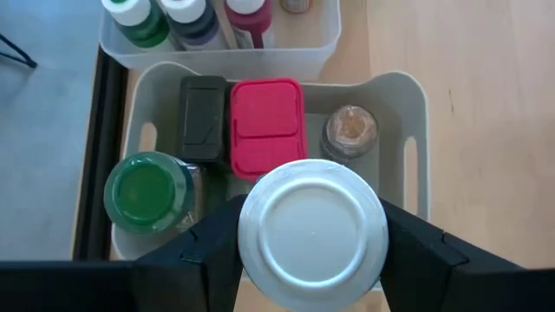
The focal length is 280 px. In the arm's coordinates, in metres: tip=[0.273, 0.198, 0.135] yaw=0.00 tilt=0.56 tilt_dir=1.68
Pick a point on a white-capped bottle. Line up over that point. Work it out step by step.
White-capped bottle: at (312, 227)
Going straight down, the gripper lands at: (305, 207)
Error right in the picture: about 0.001 m
Error up in the picture: about -0.007 m
Picture right, in the arm's axes = (cos(yaw), sin(yaw)) = (cos(0.00), sin(0.00)) = (1.000, 0.000)
Picture up, in the arm's axes = (-sin(yaw), cos(yaw)) = (0.000, 1.000)
Move = error right * picture right + error up * picture up = 0.001 * (1.000, 0.000) + (-0.007) * (0.000, 1.000) = (0.001, -0.007) m
Goal = tip + move = (0.273, 0.198) + (0.001, -0.007) = (0.274, 0.191) m
Length of the move = sqrt(0.001^2 + (-0.007)^2) = 0.007 m
Lined up before the move (within 0.02 m)? 0.007 < 0.02, so yes
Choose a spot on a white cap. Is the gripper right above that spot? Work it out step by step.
White cap: at (261, 261)
Going straight down, the gripper lands at: (305, 207)
Error right in the picture: about -0.014 m
Error up in the picture: about -0.016 m
Picture right, in the arm's axes = (cos(yaw), sin(yaw)) = (cos(0.00), sin(0.00)) = (1.000, 0.000)
Picture up, in the arm's axes = (-sin(yaw), cos(yaw)) = (0.000, 1.000)
Move = error right * picture right + error up * picture up = -0.014 * (1.000, 0.000) + (-0.016) * (0.000, 1.000) = (-0.014, -0.016) m
Goal = tip + move = (0.273, 0.198) + (-0.014, -0.016) = (0.259, 0.182) m
Length of the move = sqrt((-0.014)^2 + (-0.016)^2) = 0.021 m
Lined up (within 0.02 m)? 0.021 >= 0.02, so no
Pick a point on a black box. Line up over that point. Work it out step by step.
Black box: at (201, 117)
Going straight down, the gripper lands at: (305, 207)
Error right in the picture: about -0.064 m
Error up in the picture: about 0.059 m
Picture right, in the arm's axes = (cos(yaw), sin(yaw)) = (cos(0.00), sin(0.00)) = (1.000, 0.000)
Picture up, in the arm's axes = (-sin(yaw), cos(yaw)) = (0.000, 1.000)
Move = error right * picture right + error up * picture up = -0.064 * (1.000, 0.000) + 0.059 * (0.000, 1.000) = (-0.064, 0.059) m
Goal = tip + move = (0.273, 0.198) + (-0.064, 0.059) = (0.209, 0.257) m
Length of the move = sqrt((-0.064)^2 + 0.059^2) = 0.087 m
Lined up before the move (within 0.02 m)? 0.087 >= 0.02, so no
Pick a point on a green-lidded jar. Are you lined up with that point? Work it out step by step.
Green-lidded jar: at (148, 191)
Going straight down, the gripper lands at: (305, 207)
Error right in the picture: about -0.081 m
Error up in the picture: about 0.010 m
Picture right, in the arm's axes = (cos(yaw), sin(yaw)) = (cos(0.00), sin(0.00)) = (1.000, 0.000)
Picture up, in the arm's axes = (-sin(yaw), cos(yaw)) = (0.000, 1.000)
Move = error right * picture right + error up * picture up = -0.081 * (1.000, 0.000) + 0.010 * (0.000, 1.000) = (-0.081, 0.010) m
Goal = tip + move = (0.273, 0.198) + (-0.081, 0.010) = (0.192, 0.208) m
Length of the move = sqrt((-0.081)^2 + 0.010^2) = 0.082 m
Lined up (within 0.02 m)? 0.082 >= 0.02, so no
